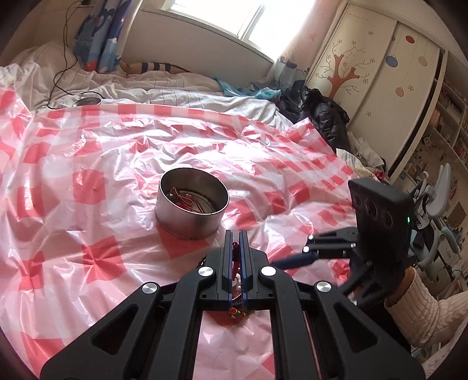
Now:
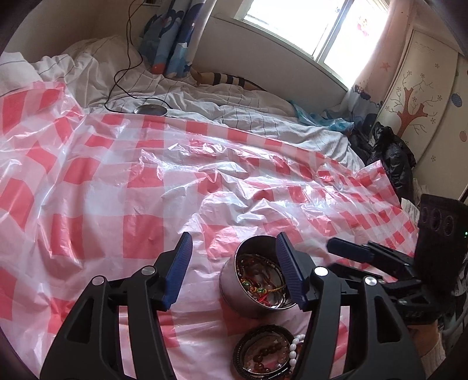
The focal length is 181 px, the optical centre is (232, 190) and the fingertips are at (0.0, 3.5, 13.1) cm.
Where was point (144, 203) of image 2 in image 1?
[87, 162]
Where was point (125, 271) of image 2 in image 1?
[76, 213]
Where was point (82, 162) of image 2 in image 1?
[36, 146]
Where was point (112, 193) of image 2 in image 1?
[62, 163]
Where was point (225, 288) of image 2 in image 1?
[160, 215]
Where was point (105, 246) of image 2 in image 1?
[59, 196]
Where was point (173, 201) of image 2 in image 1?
[110, 158]
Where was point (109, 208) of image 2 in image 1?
[61, 171]
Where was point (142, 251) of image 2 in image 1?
[89, 198]
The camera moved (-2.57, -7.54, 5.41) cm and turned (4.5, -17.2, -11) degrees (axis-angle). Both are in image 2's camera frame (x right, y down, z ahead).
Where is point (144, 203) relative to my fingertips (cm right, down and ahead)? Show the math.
In image 1: (87, 162)
Lens distortion: too large to triangulate
Depth ≈ 21.6 cm
Right of the camera ≈ -11.6 cm
Down from the camera ≈ 1.7 cm
From the fingertips = (right, down, depth) - fingertips = (-11.6, 1.7, 21.6) - (0.0, 3.5, 13.1) = (-11.6, -1.8, 8.5) cm
If I closed now, would that point be between the fingertips? no
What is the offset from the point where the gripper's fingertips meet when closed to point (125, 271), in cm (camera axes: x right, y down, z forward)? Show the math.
In image 1: (76, 213)
Lens distortion: too large to triangulate
Depth ≈ 15.3 cm
Right of the camera ≈ -11.4 cm
Down from the camera ≈ 8.7 cm
From the fingertips = (right, down, depth) - fingertips = (-11.4, 8.7, 15.3) - (0.0, 3.5, 13.1) = (-11.4, 5.2, 2.2) cm
If I closed now, would that point be between the fingertips? no
